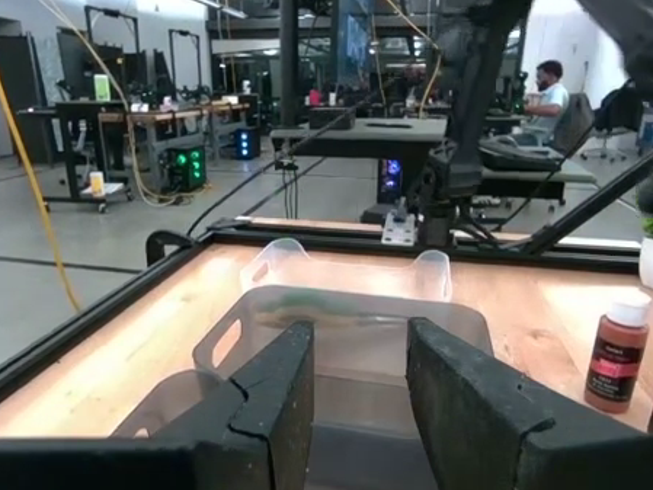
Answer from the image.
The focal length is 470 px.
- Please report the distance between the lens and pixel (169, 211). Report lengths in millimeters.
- 4242 mm.
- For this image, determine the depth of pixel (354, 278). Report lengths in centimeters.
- 65.0 cm.
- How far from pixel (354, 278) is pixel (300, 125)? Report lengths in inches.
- 30.6 in.
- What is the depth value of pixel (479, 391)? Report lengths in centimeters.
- 7.0 cm.
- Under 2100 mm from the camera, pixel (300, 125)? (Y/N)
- Y.
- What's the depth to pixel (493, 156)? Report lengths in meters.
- 1.154 m.
